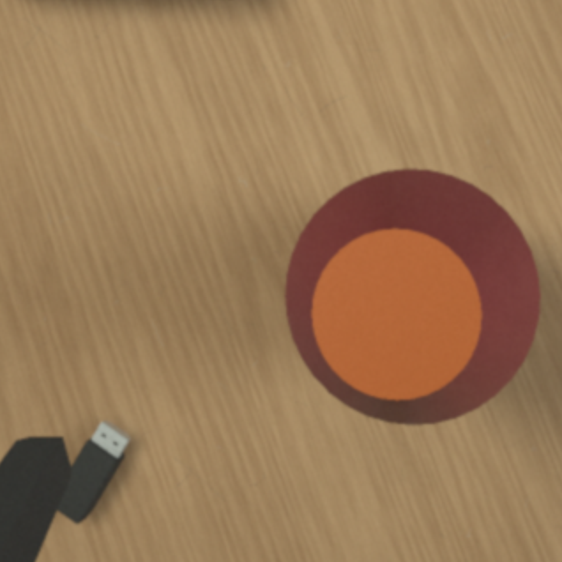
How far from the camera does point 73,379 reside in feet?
1.027

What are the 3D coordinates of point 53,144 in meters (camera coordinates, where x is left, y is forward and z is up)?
(0.102, 0.311, 0.063)

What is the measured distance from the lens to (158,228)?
0.301 m

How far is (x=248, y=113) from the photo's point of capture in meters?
0.289

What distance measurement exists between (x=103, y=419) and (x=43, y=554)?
0.064 m

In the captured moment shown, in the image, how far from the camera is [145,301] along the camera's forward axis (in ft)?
0.995

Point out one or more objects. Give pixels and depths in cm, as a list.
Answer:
- plug (94, 470): 30.2 cm
- bottle (412, 297): 11.7 cm

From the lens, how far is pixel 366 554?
0.934ft

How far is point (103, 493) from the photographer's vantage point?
1.022 ft

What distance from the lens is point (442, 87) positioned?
0.879 ft

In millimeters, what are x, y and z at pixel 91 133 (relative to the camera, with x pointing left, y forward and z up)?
(85, 307, 67)

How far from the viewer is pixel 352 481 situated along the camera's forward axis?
11.21 inches
